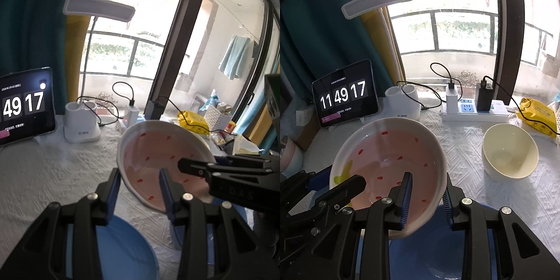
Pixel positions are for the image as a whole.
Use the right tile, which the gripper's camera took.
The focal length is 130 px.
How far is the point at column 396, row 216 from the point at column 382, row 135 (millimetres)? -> 100 mm
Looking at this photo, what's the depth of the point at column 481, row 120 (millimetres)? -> 319 mm
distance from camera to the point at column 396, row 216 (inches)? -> 2.7 in
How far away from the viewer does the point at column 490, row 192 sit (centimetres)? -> 21.3 cm
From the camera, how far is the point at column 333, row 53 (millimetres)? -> 296 mm
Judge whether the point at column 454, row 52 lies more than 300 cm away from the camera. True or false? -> false
